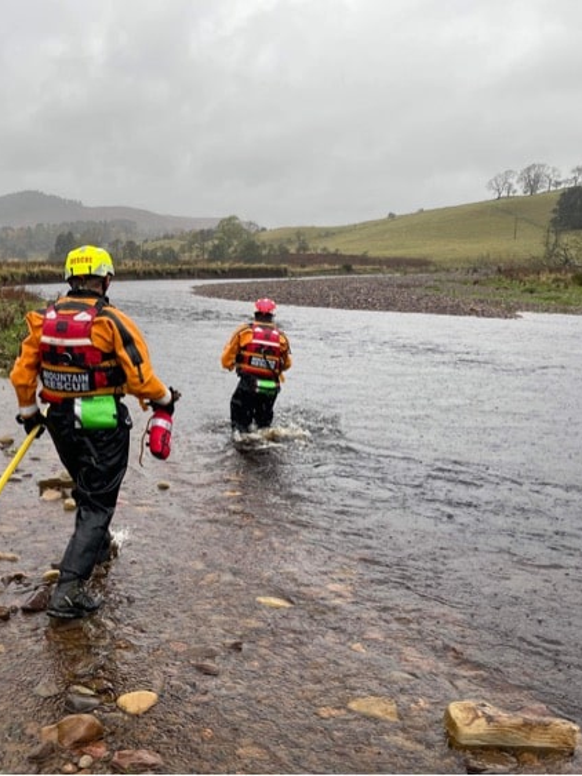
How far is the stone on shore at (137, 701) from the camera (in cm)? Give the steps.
Endpoints: (116, 705), (158, 696)
True size ≈ 32.0 cm
Apparent size = √((158 − 116)² + (705 − 696)²) = 43 px
Focal length ≈ 620 px
Distance from the camera = focal length × true size / apparent size = 620 × 32.0 / 43 = 461.4 cm
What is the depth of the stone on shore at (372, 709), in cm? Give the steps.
Endpoints: (346, 704), (399, 717)
True size ≈ 40.9 cm
Apparent size = √((399 − 346)² + (717 − 704)²) = 55 px
Distance from the camera = focal length × true size / apparent size = 620 × 40.9 / 55 = 461.1 cm
